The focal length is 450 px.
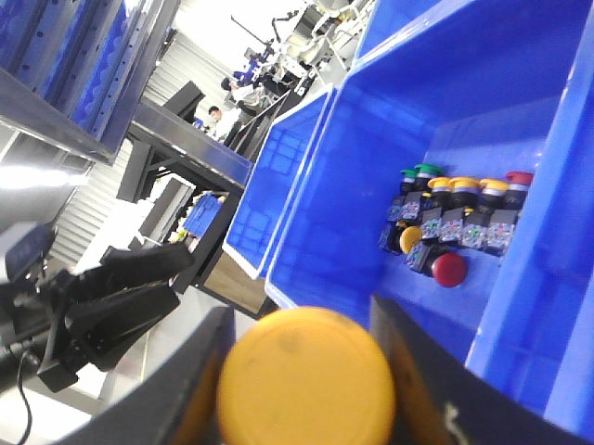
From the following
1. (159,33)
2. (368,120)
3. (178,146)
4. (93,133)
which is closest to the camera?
(368,120)

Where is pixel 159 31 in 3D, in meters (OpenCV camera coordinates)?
(-0.313, -0.403, 1.014)

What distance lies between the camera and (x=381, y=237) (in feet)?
2.150

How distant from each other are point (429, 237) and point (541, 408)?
31.8 cm

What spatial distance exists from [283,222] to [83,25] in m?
0.486

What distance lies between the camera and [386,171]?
67.1 centimetres

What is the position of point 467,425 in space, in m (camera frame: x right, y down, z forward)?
(0.023, 0.030, 0.064)

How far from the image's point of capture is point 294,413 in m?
0.087

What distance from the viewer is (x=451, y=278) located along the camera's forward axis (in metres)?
0.500

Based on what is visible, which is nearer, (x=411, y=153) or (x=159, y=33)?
(x=411, y=153)

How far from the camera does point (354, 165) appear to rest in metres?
0.656

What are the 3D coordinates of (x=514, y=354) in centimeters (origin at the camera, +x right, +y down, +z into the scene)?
(10.9, 7.2, 23.4)

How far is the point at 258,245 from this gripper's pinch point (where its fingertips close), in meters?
0.998

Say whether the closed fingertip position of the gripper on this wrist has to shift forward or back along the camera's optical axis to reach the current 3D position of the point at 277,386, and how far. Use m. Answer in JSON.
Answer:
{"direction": "back", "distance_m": 0.027}

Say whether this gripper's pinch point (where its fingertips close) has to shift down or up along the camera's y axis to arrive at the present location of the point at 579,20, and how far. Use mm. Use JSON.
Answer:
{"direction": "up", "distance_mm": 186}

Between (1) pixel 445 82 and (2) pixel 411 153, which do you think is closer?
(1) pixel 445 82

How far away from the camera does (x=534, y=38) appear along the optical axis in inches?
16.07

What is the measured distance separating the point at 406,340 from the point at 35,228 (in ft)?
1.262

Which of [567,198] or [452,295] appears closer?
[567,198]

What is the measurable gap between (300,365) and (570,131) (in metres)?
0.198

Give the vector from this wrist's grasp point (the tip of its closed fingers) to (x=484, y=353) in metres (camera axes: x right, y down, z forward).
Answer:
(0.092, 0.040, 0.115)

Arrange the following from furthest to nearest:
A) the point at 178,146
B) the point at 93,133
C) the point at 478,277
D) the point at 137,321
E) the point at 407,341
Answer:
1. the point at 178,146
2. the point at 93,133
3. the point at 478,277
4. the point at 137,321
5. the point at 407,341

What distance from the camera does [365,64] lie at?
0.577 m

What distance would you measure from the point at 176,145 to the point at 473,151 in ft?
2.483

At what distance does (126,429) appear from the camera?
0.216ft

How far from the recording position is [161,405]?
0.072m

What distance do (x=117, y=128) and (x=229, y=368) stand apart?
1.011m
